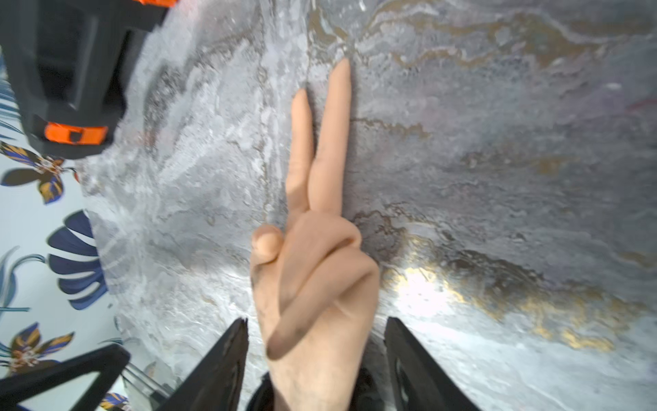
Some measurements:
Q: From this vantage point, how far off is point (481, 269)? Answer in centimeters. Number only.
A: 10.7
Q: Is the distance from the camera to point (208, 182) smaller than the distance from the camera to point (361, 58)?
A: nope
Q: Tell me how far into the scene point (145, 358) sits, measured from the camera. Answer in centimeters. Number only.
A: 40.8
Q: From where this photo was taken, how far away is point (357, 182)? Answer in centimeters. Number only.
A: 13.5
